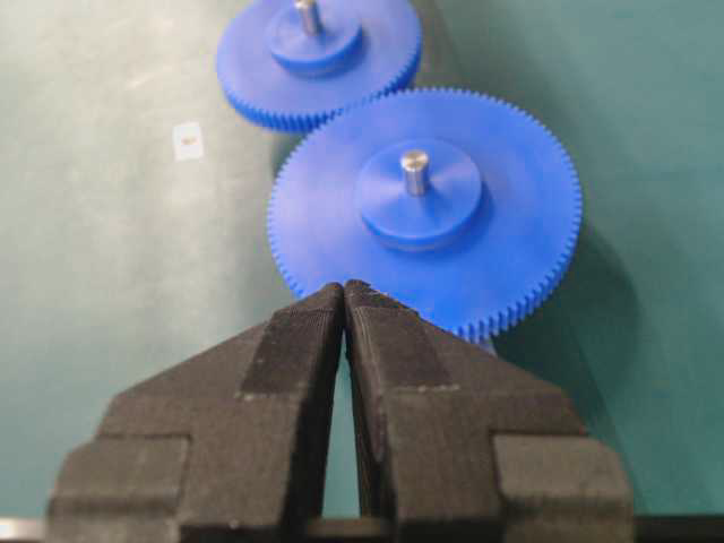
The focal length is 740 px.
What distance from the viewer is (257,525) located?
0.223 ft

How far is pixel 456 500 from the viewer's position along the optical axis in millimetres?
71

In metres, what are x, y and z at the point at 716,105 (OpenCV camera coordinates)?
(0.204, -0.100, 0.417)

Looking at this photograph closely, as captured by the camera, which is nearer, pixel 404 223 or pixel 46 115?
pixel 404 223

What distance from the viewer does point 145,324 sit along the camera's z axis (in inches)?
15.71

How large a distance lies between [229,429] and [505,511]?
3.0 centimetres

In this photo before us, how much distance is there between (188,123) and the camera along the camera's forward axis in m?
0.477

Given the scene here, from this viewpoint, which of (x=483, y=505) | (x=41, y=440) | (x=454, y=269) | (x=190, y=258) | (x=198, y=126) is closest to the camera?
(x=483, y=505)

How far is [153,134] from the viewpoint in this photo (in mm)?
477

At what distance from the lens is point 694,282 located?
361 mm

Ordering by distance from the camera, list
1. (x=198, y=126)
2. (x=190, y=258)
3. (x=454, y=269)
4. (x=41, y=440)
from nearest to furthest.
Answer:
(x=454, y=269)
(x=41, y=440)
(x=190, y=258)
(x=198, y=126)

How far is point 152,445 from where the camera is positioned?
0.249 feet

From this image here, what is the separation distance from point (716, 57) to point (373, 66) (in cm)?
20.7

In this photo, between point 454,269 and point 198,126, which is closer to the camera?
point 454,269

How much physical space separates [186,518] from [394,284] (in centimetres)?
26.3

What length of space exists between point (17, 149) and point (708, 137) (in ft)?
1.407

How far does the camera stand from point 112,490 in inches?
2.78

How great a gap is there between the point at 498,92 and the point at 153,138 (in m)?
0.220

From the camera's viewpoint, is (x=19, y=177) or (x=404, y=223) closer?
(x=404, y=223)

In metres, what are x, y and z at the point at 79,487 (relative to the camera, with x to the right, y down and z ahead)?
(-0.027, 0.020, 0.071)

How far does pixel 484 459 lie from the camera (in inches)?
2.99

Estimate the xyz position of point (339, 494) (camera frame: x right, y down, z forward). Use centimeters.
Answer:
(-0.8, 9.5, 32.8)

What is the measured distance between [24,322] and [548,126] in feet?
1.047
